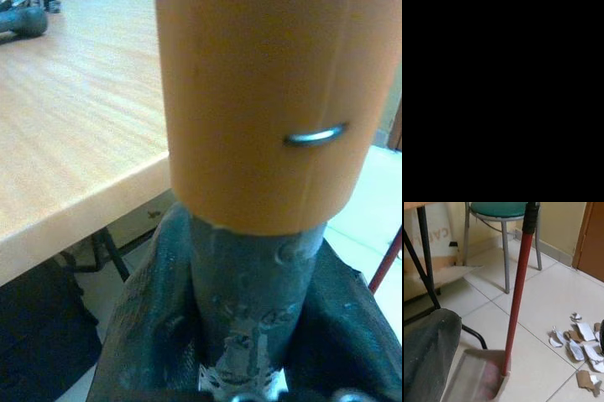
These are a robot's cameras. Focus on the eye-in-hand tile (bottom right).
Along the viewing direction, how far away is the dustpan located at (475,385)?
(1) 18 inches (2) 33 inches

(2)

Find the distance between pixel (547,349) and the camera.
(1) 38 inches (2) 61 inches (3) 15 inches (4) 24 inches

(1)

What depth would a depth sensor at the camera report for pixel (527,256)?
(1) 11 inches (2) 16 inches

(2)

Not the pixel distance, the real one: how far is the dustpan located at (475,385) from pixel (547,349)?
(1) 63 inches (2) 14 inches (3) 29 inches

(2)

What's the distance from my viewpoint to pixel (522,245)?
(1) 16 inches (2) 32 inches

(1)

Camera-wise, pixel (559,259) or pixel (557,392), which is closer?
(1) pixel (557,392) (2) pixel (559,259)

(1)

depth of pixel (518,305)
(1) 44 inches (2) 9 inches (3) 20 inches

(3)

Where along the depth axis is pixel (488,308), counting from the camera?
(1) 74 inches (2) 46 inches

(2)

